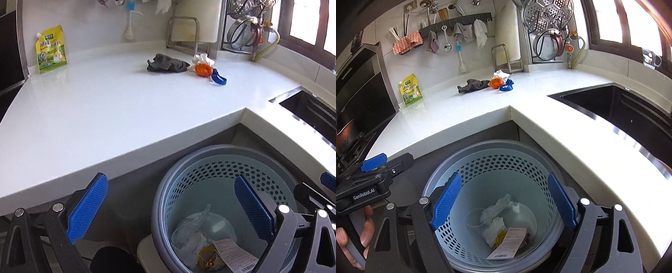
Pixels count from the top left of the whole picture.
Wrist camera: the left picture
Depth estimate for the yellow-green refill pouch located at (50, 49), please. About 418 mm from the camera.
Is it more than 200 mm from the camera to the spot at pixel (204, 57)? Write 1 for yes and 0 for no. 1
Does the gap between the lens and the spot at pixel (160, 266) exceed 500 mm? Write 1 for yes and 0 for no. 0
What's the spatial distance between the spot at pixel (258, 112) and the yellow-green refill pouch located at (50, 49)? roughly 708 mm
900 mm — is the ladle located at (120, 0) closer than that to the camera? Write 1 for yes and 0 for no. 1
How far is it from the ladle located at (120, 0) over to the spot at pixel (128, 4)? It's about 57 mm.
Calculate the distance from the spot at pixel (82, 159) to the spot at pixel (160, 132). Roughly 101 mm.
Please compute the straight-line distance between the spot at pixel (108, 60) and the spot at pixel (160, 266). Somewhere around 666 mm.
